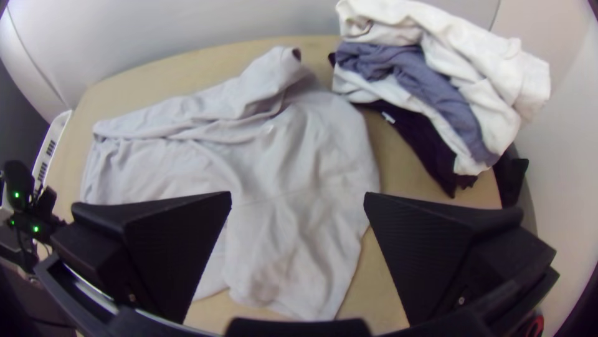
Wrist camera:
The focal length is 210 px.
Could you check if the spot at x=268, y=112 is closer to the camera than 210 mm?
nope

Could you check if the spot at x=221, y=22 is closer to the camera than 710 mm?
yep

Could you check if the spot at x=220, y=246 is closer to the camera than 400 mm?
yep

